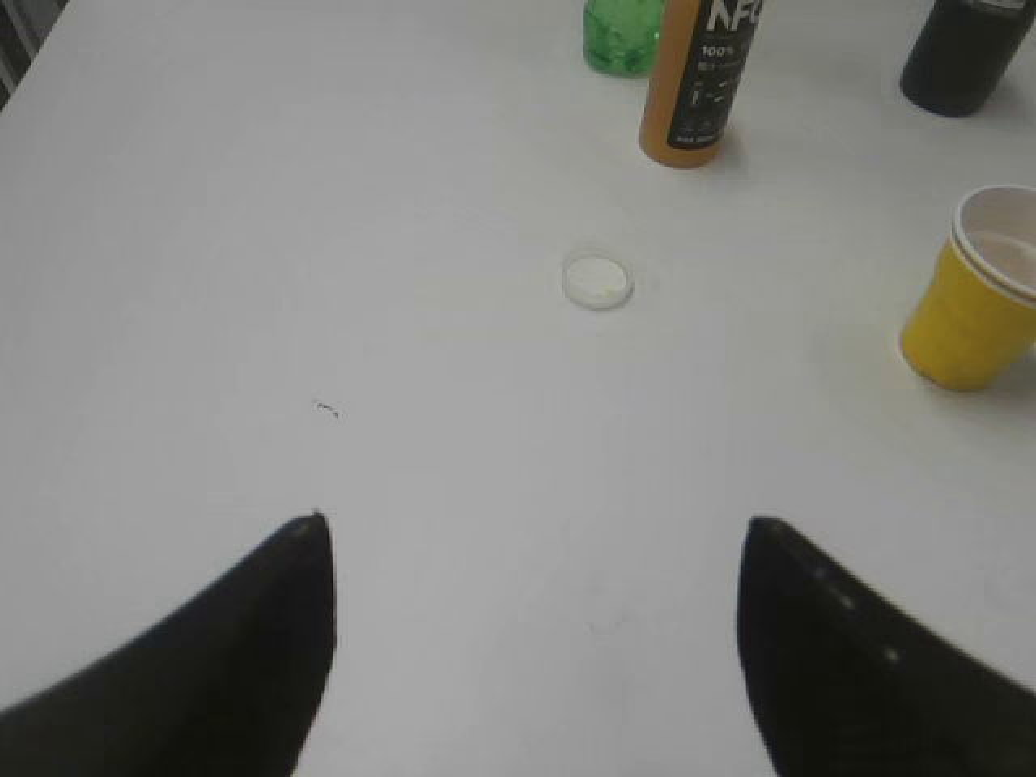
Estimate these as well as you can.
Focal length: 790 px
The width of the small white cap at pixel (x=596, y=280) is 4 centimetres.
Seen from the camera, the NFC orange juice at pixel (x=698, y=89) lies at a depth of 45 centimetres.
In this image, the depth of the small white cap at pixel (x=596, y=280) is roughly 44 centimetres.
